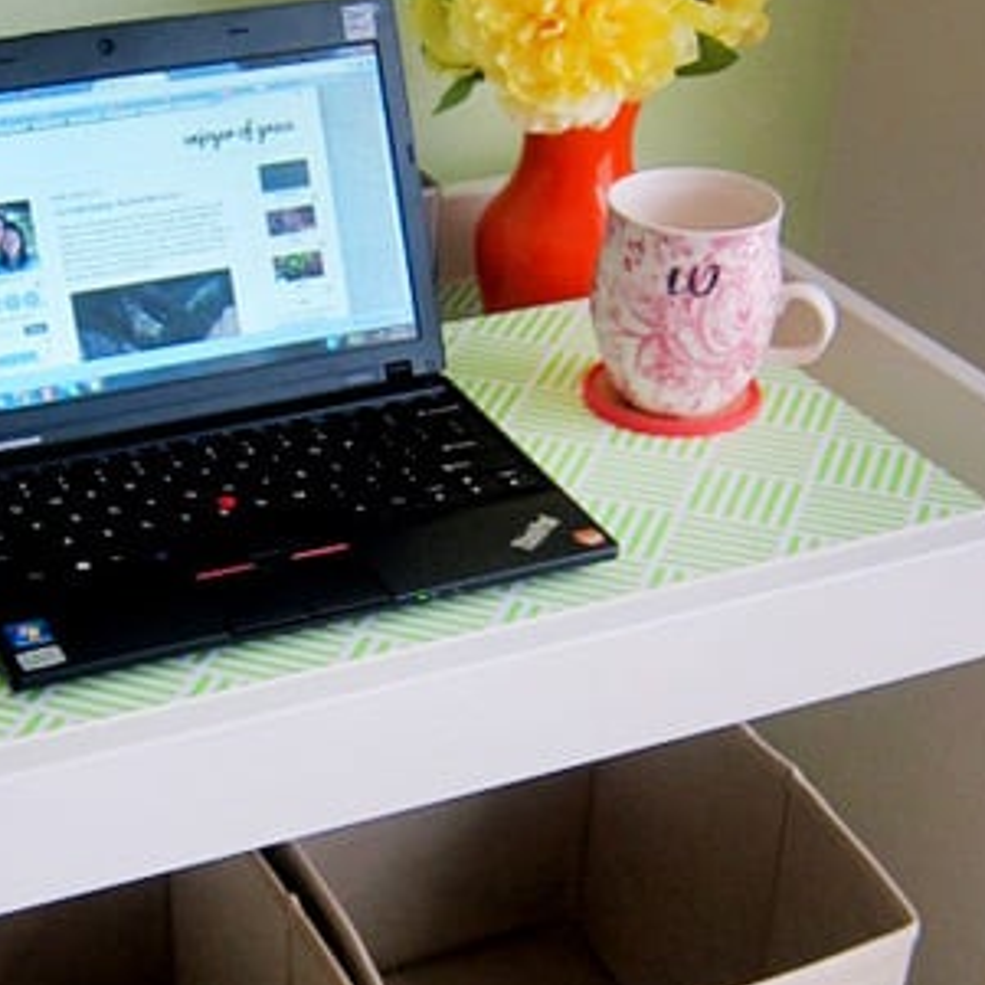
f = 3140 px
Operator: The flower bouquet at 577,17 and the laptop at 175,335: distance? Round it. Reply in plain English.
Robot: Straight-line distance, the flower bouquet at 577,17 to the laptop at 175,335: 0.2m.
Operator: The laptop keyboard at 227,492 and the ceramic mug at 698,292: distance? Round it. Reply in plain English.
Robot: Straight-line distance, the laptop keyboard at 227,492 to the ceramic mug at 698,292: 0.2m.
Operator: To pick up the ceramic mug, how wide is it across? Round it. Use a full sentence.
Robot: Measured across, the ceramic mug comes to 0.1m.
